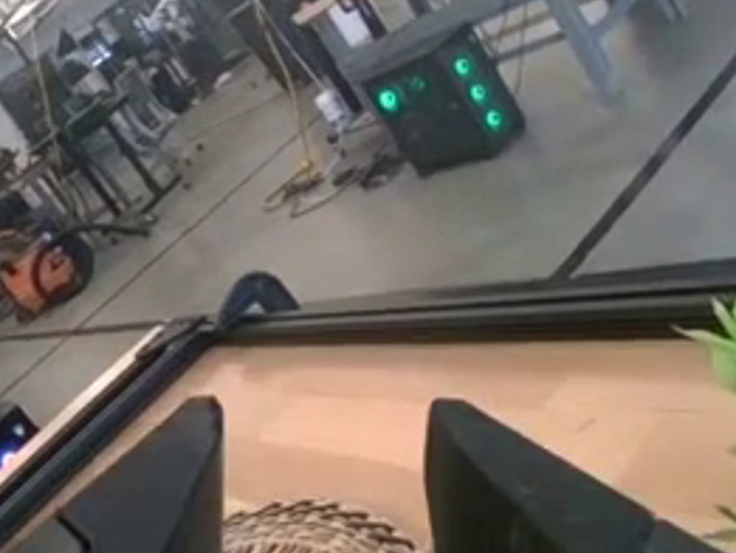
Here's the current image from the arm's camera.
<question>distance camera the point at 274,500
I need it in cm. No need to be exact. Don't use digits.</question>
<answer>fifty-two centimetres</answer>
<question>depth of the point at 540,258
I need it in cm. No need to be exact. Don't use digits.</question>
<answer>two hundred sixty-seven centimetres</answer>
<question>quick q: the point at 26,46 farther from cam than the point at 517,181? (yes/no)</question>
<answer>yes</answer>
<question>Please determine how far apart the point at 173,43 and the point at 593,229 are. I need it in cm. No need to be exact. Don't use digits.</question>
<answer>two hundred sixty-two centimetres</answer>
<question>Estimate the distance between the camera and the point at 342,26. I need it in cm. No need to be exact. Don't use digits.</question>
<answer>three hundred sixty-six centimetres</answer>
<question>Can you see whether the point at 173,43 or the point at 593,229 is farther from the camera?</question>
<answer>the point at 173,43</answer>
<question>how far is the point at 26,46 from the point at 517,181 in real life
I need it in cm. No need to be exact. Don't use digits.</question>
<answer>two hundred fifty-one centimetres</answer>
